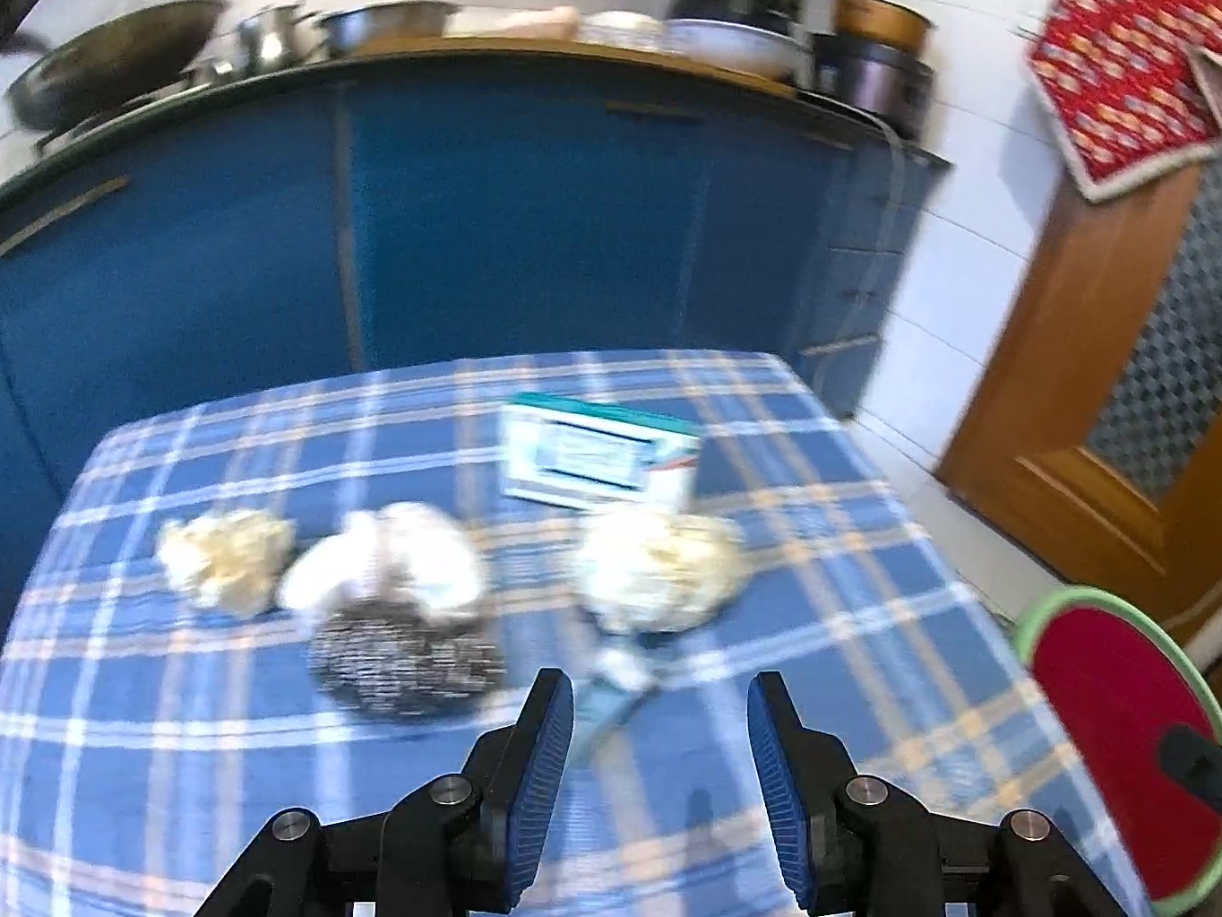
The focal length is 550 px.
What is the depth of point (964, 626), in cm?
25.0
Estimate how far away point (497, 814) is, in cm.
7.2
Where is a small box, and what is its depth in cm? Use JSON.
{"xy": [570, 452], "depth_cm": 25.1}
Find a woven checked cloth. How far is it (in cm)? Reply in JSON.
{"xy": [236, 743], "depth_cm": 15.5}
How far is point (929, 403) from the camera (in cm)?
130.0
